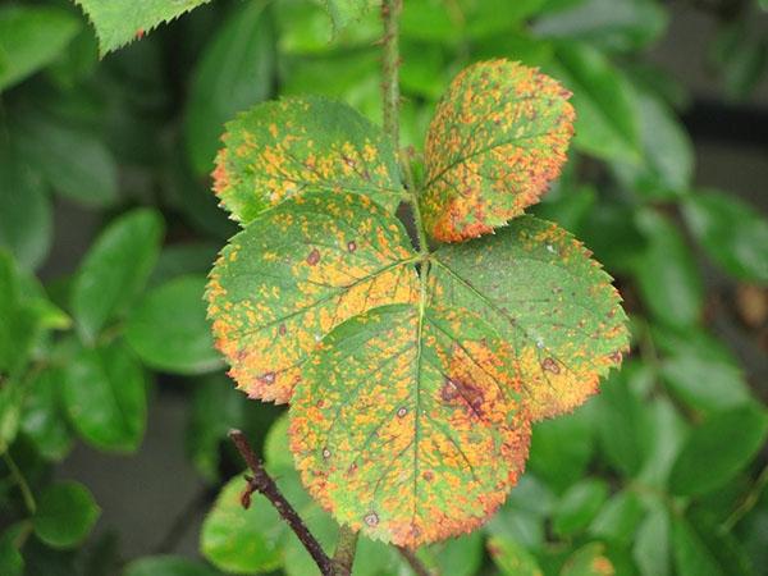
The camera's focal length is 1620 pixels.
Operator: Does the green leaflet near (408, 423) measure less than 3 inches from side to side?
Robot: Yep
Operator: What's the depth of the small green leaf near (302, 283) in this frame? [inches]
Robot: 12 inches
